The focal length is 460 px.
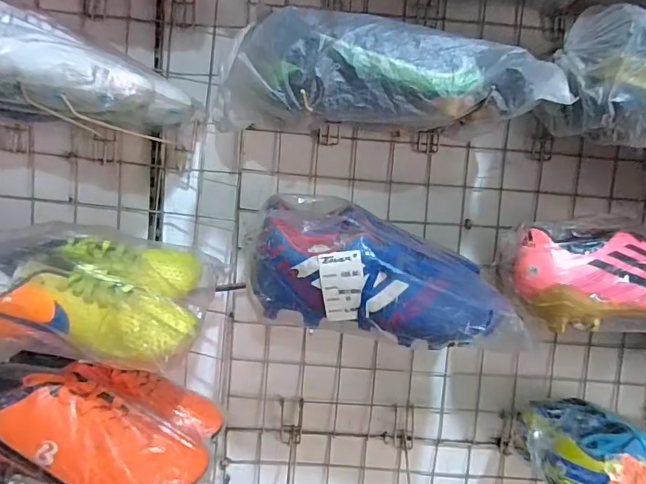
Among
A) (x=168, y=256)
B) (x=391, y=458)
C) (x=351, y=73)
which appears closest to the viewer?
(x=351, y=73)

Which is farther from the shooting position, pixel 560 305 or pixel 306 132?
pixel 306 132

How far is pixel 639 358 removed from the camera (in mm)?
634

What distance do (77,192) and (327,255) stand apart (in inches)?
14.91

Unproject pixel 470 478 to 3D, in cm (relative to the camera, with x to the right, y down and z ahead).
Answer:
(21.4, 34.1, 66.7)

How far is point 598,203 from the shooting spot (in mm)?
605

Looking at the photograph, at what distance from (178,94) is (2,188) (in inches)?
11.85

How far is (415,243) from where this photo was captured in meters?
0.514

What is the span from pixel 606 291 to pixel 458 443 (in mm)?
326

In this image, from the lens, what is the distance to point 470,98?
411 mm

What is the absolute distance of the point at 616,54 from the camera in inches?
16.17

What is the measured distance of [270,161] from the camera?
59.5 cm

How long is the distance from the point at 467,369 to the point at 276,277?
0.346 meters

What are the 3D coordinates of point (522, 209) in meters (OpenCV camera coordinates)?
(0.270, -0.044, 0.614)

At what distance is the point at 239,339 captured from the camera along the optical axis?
63.2 cm

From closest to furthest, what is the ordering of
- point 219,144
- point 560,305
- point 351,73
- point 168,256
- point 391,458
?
point 351,73, point 560,305, point 168,256, point 219,144, point 391,458

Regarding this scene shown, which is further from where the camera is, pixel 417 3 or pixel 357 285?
pixel 417 3

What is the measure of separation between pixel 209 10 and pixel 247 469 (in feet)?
2.031

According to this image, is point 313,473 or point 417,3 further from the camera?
point 313,473

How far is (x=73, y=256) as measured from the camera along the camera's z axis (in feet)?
1.561

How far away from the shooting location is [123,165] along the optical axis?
0.590 metres

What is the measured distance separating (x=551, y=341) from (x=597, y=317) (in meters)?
0.189

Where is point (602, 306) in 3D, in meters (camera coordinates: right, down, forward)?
(0.280, 0.064, 0.456)
